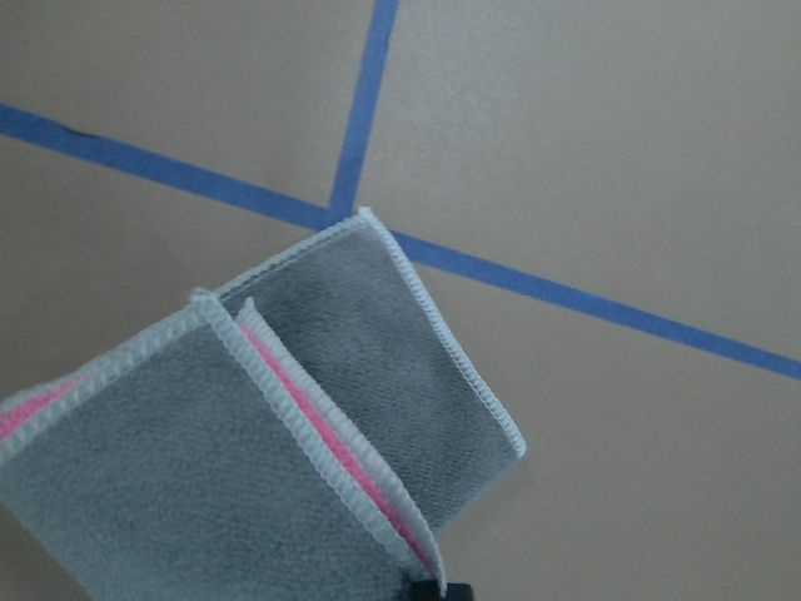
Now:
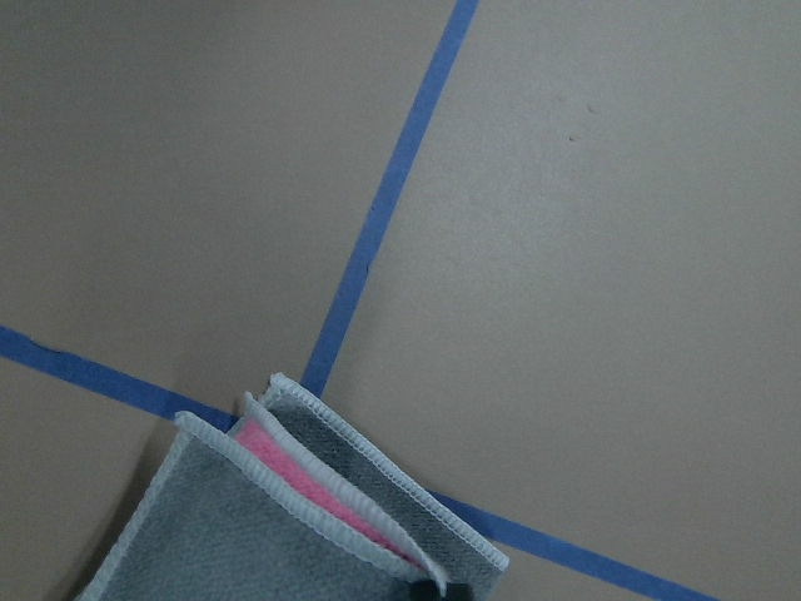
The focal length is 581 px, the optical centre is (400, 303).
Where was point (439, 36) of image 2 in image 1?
out of view
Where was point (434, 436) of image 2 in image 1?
[472, 206]
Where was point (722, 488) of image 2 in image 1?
[725, 241]
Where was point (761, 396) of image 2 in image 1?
[749, 157]
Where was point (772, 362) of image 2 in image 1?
[756, 126]
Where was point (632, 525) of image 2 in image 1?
[653, 278]
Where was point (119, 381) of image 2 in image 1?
[161, 164]
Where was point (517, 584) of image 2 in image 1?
[562, 335]
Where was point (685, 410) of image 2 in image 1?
[687, 172]
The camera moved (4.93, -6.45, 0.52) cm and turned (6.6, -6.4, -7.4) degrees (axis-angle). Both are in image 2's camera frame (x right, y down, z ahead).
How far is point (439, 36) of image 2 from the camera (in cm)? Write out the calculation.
In image 1: out of view, so can't triangulate
Depth by eye ≈ 27.9 cm
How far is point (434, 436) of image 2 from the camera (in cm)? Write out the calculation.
In image 1: (472, 206)
Lens distortion: small
Without the rotation = (472, 206) rotated by (-6.6, 6.4, 7.4) degrees = (546, 287)
Shift in y = 287 - 436 = -149 px
Pixels from centre = 287 - 303 = -16 px
Depth = (focal length × move down - pixels from centre × move ahead) / shift = (581 × (-6.45) - (-16) × 0.52) / (-149) = (-3747.45 - (-8.32)) / (-149) = -3739.13 / (-149) = 25.1 cm
